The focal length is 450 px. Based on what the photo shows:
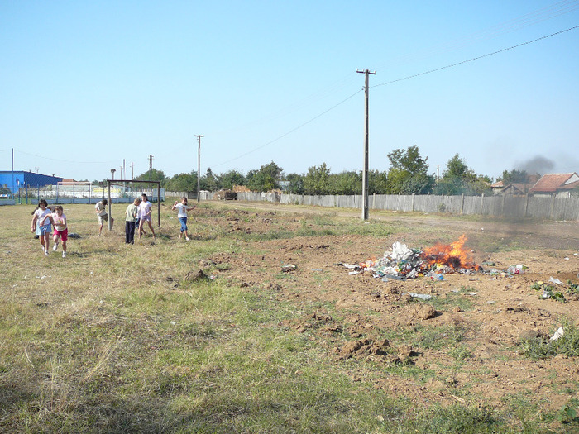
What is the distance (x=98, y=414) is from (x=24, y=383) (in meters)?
0.98

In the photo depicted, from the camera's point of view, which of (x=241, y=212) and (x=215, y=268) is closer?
(x=215, y=268)

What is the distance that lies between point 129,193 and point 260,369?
54.3m

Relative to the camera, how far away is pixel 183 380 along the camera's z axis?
4.59 metres

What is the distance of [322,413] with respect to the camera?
4.02 m

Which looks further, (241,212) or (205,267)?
(241,212)

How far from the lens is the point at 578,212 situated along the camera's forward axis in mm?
25031

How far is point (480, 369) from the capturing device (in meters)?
5.09

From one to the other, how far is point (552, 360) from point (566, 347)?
0.92 feet

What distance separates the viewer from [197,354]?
5301mm

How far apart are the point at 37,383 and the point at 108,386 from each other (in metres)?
0.66

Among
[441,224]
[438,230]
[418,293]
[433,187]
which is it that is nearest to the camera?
[418,293]

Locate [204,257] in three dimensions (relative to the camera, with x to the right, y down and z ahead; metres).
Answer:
(-2.45, 1.17, 12.89)

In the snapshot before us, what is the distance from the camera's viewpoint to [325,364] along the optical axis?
17.2ft

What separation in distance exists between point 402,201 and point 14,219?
94.5 ft

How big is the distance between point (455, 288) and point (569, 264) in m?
4.46

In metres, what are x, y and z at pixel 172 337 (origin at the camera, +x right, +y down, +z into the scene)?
(-1.55, 1.60, 5.91)

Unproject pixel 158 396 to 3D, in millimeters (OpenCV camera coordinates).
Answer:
(-1252, 1715, 4258)

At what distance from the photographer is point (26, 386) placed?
423cm

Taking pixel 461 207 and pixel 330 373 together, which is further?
pixel 461 207

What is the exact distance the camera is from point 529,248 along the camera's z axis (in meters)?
14.2

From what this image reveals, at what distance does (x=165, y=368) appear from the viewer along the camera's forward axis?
16.0ft

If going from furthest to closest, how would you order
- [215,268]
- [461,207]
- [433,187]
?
[433,187]
[461,207]
[215,268]
